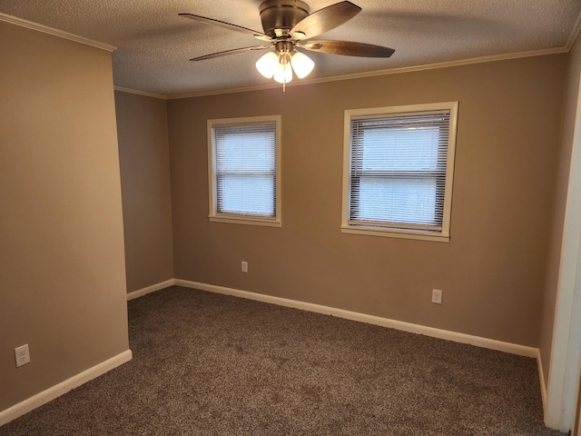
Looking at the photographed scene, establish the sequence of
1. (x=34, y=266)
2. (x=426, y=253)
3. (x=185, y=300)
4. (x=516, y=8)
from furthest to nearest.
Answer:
(x=185, y=300) → (x=426, y=253) → (x=34, y=266) → (x=516, y=8)

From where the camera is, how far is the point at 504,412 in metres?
2.18

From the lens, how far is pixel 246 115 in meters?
3.85

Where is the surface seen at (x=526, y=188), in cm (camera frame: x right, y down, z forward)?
(176, -22, 271)

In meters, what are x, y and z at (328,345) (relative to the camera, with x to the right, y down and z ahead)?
(0.31, 1.06, 3.01)

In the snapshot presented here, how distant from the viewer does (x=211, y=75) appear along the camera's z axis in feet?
10.7

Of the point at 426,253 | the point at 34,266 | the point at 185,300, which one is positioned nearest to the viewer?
the point at 34,266

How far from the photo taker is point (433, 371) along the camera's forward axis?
2631 mm

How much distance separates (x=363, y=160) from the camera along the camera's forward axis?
131 inches

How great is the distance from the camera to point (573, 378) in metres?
1.98

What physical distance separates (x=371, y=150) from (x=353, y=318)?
5.27ft

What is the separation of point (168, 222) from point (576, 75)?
404cm

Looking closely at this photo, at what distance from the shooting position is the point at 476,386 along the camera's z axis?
2441 mm

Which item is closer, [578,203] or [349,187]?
[578,203]

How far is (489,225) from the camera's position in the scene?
2855mm

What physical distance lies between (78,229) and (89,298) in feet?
1.61

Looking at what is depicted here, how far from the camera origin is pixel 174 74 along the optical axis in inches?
127

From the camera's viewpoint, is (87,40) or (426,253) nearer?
(87,40)

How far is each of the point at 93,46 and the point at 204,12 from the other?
958mm

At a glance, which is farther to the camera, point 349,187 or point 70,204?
point 349,187

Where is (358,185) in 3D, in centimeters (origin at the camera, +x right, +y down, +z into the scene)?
(63, -30, 338)

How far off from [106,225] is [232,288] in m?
1.90

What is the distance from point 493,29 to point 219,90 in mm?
2647
